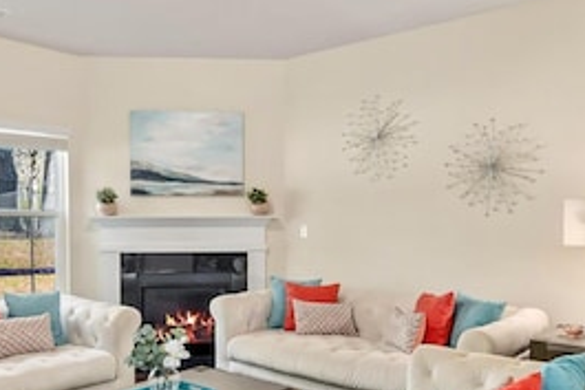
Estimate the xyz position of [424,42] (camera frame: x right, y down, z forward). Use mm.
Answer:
(1022, -1174, 4667)

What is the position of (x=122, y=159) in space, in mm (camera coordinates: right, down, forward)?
(-1542, -307, 5238)

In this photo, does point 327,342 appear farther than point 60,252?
No

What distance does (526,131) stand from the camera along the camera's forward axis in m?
4.14

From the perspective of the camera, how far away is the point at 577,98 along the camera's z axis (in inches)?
155

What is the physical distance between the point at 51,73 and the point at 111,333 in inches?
99.4

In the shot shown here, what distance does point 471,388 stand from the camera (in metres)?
2.27

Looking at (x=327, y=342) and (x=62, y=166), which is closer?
(x=327, y=342)

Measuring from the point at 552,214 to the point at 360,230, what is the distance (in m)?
1.53

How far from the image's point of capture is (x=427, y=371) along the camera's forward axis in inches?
95.6

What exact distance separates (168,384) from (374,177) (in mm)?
2705

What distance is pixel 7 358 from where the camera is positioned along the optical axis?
3507mm

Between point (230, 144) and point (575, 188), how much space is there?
2845mm

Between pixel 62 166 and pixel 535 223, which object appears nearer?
pixel 535 223

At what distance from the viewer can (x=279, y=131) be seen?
5458 mm

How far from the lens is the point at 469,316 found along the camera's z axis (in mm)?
3711

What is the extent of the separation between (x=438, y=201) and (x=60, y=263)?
10.7 ft

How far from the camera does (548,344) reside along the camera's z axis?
11.1 feet

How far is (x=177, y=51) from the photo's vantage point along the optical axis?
204 inches

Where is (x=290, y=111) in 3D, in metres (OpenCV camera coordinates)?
(-0.03, -0.76, 5.45)

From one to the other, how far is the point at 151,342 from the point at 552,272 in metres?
2.74
